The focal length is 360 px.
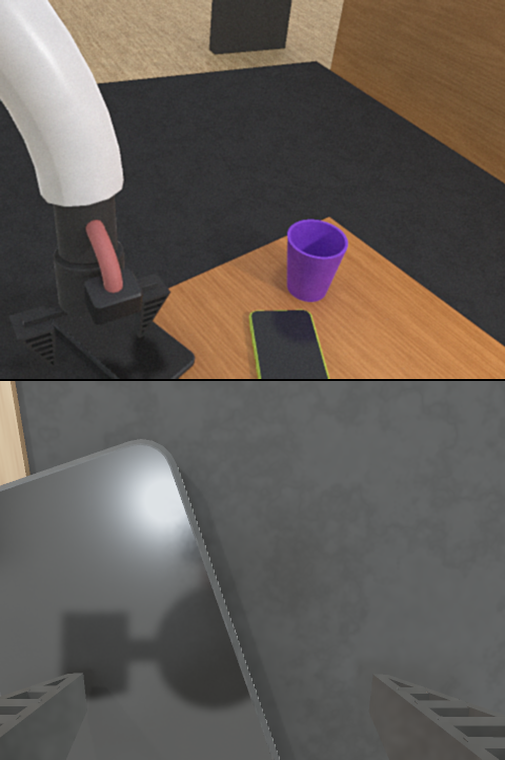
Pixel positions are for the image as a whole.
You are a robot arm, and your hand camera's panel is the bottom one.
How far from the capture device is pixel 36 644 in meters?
0.098

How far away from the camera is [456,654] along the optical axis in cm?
12.4

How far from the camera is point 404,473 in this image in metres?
0.116

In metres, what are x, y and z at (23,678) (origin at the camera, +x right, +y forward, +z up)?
(-0.066, 0.098, -0.031)

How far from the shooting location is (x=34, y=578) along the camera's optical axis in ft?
0.314

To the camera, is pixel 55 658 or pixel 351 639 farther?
pixel 351 639

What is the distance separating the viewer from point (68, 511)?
0.095 m

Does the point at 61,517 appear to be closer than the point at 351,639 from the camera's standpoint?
Yes

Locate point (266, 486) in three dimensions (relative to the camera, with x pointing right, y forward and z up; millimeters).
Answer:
(4, 111, 26)

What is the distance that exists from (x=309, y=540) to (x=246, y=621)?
0.033 meters

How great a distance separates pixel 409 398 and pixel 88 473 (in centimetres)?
9.8

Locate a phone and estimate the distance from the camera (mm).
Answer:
(107, 605), 99 mm

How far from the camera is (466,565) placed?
12.1 cm

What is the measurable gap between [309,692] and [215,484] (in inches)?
2.91

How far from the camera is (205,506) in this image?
110mm

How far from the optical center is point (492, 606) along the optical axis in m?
0.123

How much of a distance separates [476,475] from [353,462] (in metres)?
0.039
